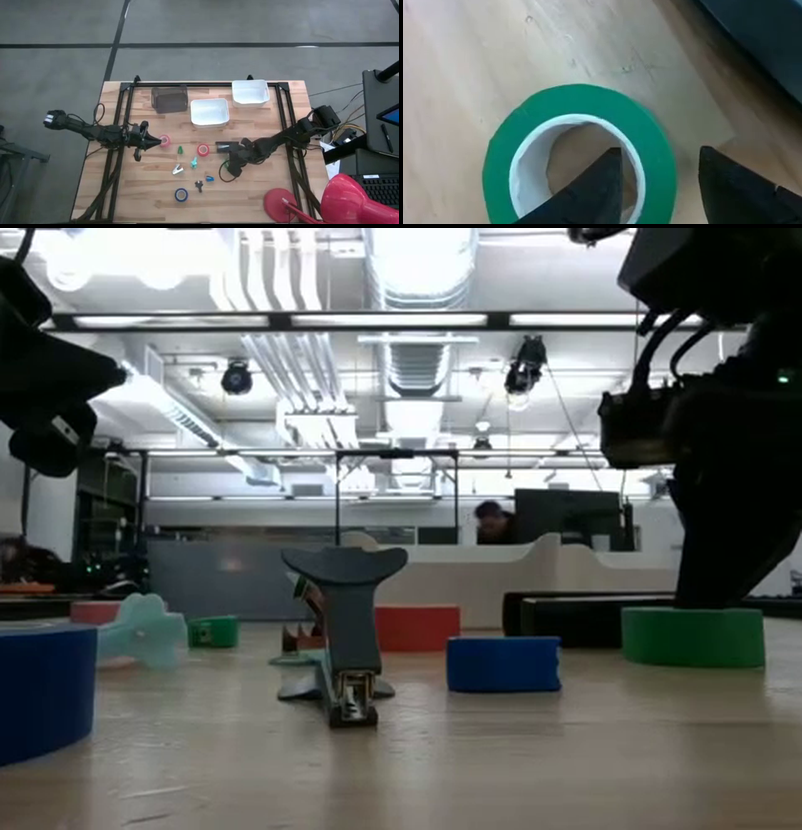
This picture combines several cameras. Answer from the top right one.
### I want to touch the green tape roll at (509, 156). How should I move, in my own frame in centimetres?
5.3 cm to the left, 0.6 cm up, 0.5 cm back.

